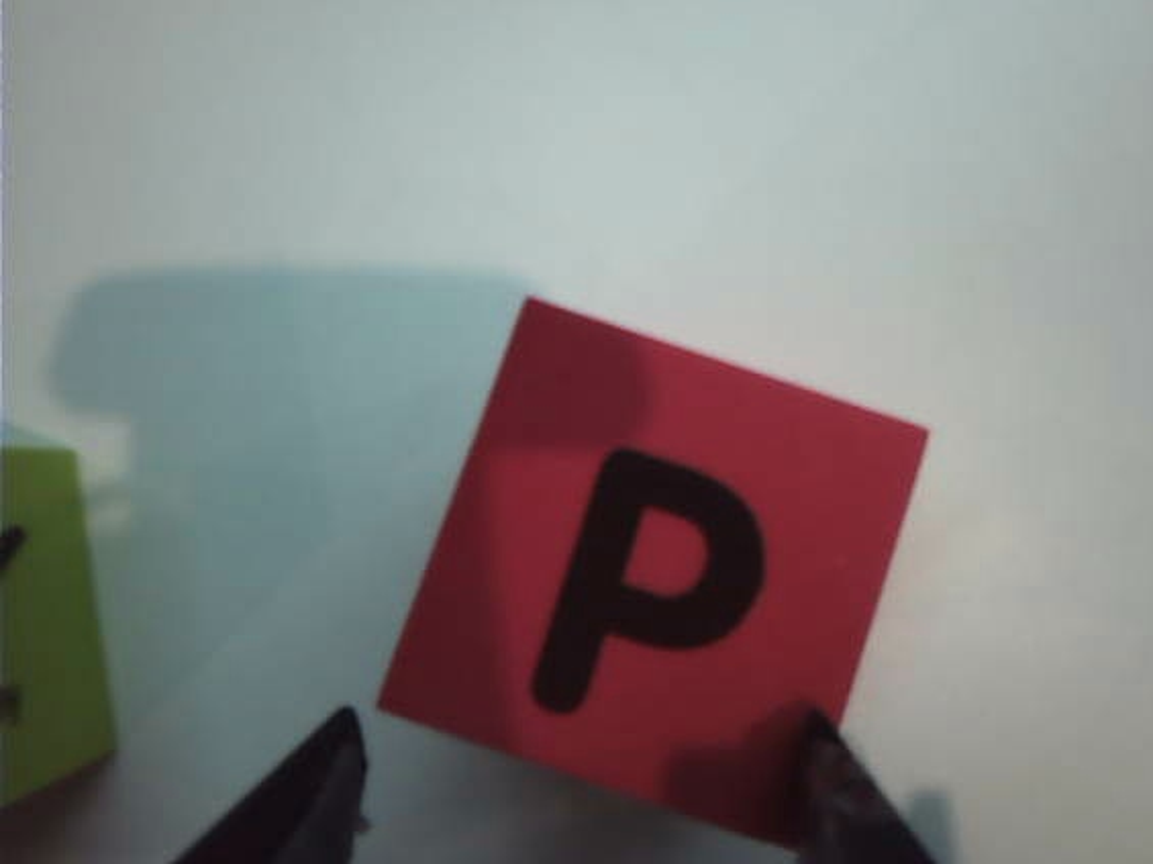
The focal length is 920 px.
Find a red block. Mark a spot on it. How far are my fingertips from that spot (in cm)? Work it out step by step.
Where the fingertips would meet: at (579, 747), depth ≈ 9.5 cm
Red block: at (686, 726), depth ≈ 9.6 cm
Ahead = object depth - fingertip depth = 9.6 - 9.5 = 0.1 cm
Right of the fingertips ≈ 1.1 cm
Down from the fingertips ≈ -0.2 cm
Straight-line distance = √(ahead² + right² + down²) = √(0.1² + 1.1² + (-0.2)²) = 1.1 cm
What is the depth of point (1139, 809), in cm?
15.0
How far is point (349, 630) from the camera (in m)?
0.154
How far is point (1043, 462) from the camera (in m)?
0.156
